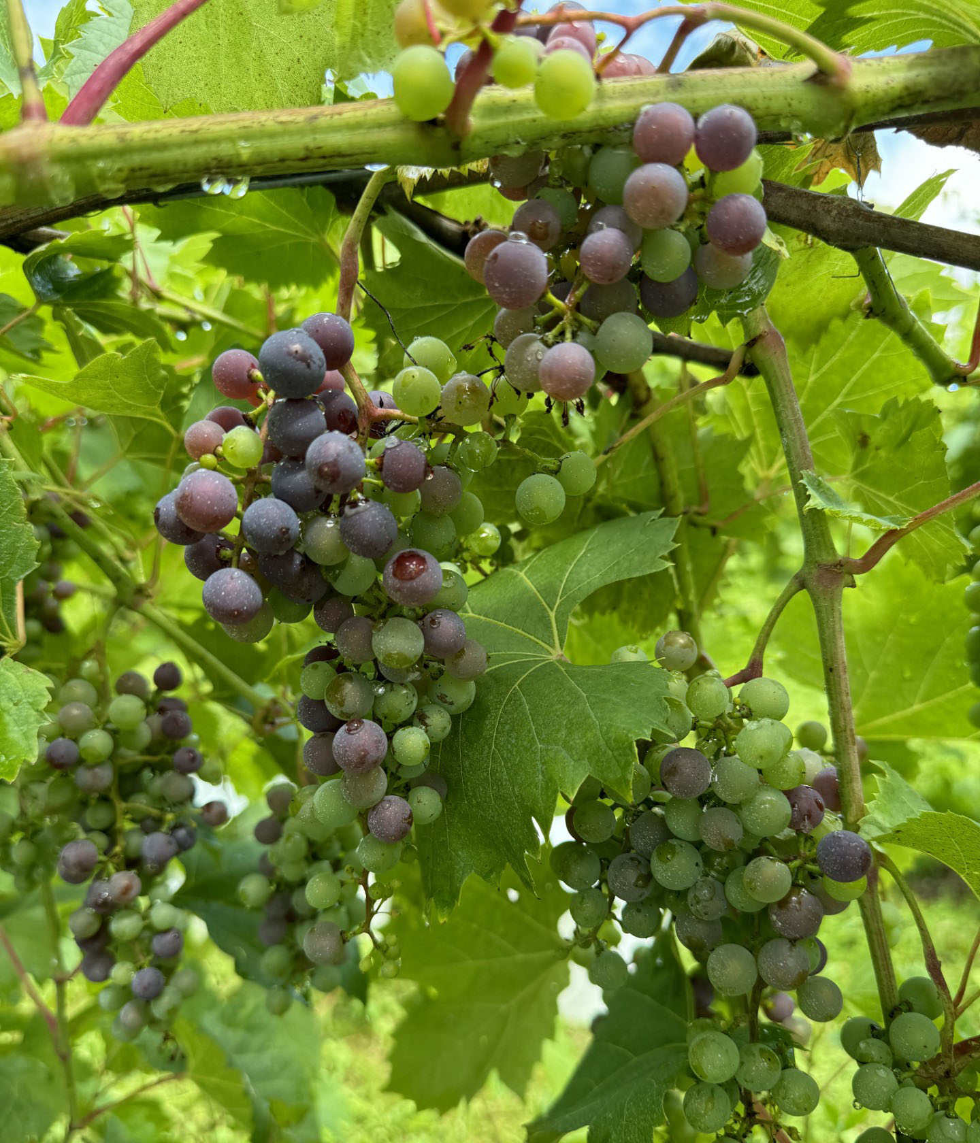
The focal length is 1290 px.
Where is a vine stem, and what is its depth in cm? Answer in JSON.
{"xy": [828, 615], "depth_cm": 38.0}
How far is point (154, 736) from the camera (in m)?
0.52
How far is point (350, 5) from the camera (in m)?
0.36
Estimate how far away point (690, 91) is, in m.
0.28
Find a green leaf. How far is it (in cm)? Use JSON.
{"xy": [541, 704], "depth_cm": 37.7}
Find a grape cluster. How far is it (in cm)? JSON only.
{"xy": [616, 242], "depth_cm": 29.3}
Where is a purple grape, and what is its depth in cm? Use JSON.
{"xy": [292, 364], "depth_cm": 29.2}
